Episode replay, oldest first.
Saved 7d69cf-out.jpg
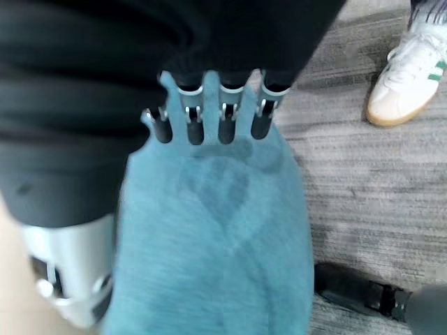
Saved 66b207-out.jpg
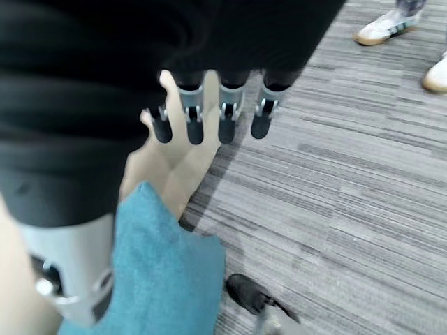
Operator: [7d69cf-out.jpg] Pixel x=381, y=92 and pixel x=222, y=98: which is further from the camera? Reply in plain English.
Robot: Seen from the camera, of pixel x=381, y=92 and pixel x=222, y=98 the further one is pixel x=381, y=92.
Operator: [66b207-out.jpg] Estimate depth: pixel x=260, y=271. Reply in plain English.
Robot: The z-distance from the camera to pixel x=260, y=271 is 560 millimetres.
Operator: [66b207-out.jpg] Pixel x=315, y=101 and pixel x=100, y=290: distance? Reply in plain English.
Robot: The distance from pixel x=315, y=101 to pixel x=100, y=290 is 870 millimetres.
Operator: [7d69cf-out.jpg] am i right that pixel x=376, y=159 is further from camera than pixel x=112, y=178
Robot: yes
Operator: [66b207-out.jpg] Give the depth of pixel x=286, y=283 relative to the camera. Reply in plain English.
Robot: The depth of pixel x=286, y=283 is 538 millimetres.
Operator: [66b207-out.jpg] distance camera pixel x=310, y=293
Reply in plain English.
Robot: The camera is separated from pixel x=310, y=293 by 519 millimetres.
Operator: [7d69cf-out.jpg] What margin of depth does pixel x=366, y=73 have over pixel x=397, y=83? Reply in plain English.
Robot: From the camera, pixel x=366, y=73 is more distant than pixel x=397, y=83 by 90 millimetres.
